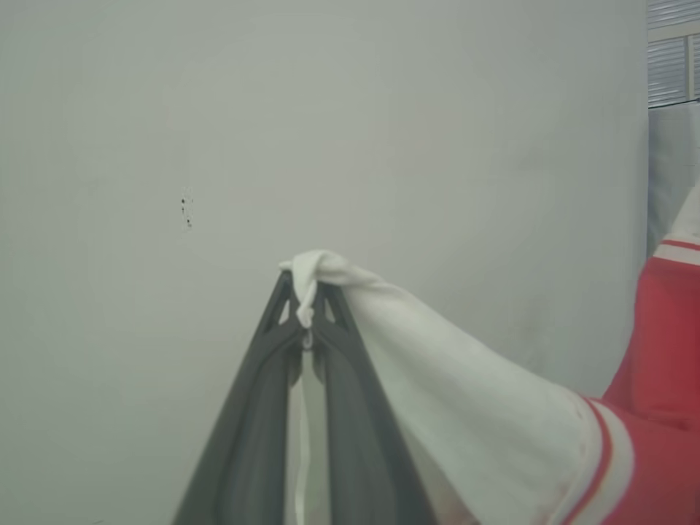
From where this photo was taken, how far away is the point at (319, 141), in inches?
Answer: 19.5 in
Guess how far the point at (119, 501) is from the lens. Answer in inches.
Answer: 16.9 in
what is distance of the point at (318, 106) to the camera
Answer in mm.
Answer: 491 mm
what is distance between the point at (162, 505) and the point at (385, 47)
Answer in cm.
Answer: 74.1 cm
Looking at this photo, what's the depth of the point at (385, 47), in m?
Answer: 0.553 m
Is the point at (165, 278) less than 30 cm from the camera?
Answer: No
